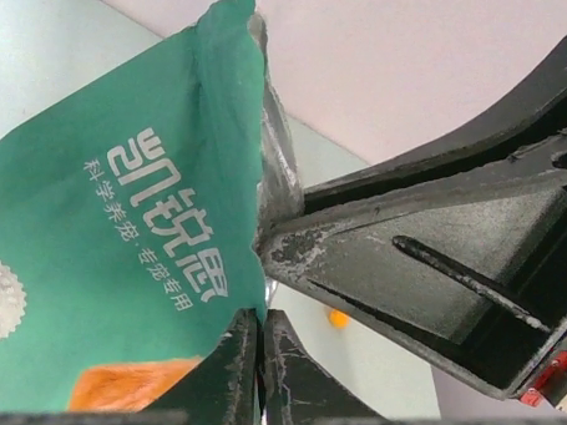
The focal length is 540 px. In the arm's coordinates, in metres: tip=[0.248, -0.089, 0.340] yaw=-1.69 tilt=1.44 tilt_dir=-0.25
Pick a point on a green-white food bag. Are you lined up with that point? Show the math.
Green-white food bag: pixel (86, 267)
Spot straight below the gripper: (262, 321)
Gap right in the picture ≈ -0.030 m
Gap up in the picture ≈ 0.027 m
Picture right, in the arm's axes = (cos(yaw), sin(yaw)) = (cos(-1.69), sin(-1.69)) = (-0.119, -0.993)
Picture up, in the arm's axes = (-sin(yaw), cos(yaw)) = (0.993, -0.119)
Move = gap right · picture right + gap up · picture up = -0.030 · (-0.119, -0.993) + 0.027 · (0.993, -0.119) = (0.030, 0.027) m
New position = tip + move = (0.248, -0.089) + (0.030, 0.027) = (0.278, -0.062) m
Distance to move = √(0.030² + 0.027²) = 0.040 m
Lined up (within 0.02 m)? 0.040 ≥ 0.02, so no
